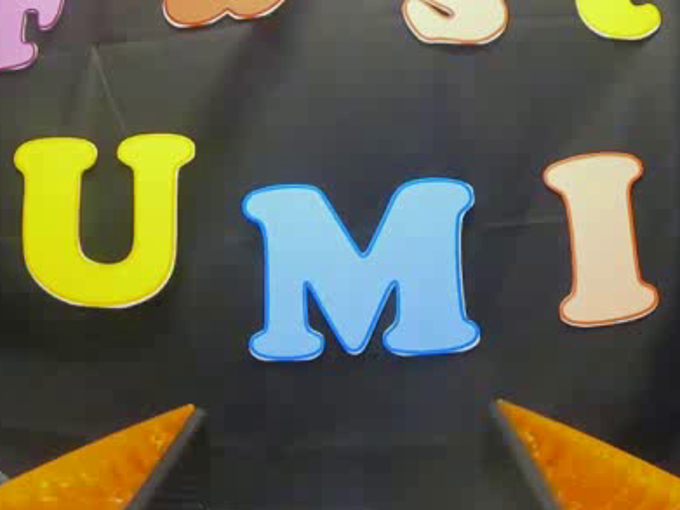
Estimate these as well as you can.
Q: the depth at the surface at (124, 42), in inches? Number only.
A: 37.2
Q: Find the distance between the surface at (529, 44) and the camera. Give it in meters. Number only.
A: 0.883
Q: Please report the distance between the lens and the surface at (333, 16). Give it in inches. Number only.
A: 35.9
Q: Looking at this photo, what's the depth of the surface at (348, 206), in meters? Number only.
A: 0.897
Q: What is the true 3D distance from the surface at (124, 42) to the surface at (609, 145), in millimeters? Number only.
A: 896
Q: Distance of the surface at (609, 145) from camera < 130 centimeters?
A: yes
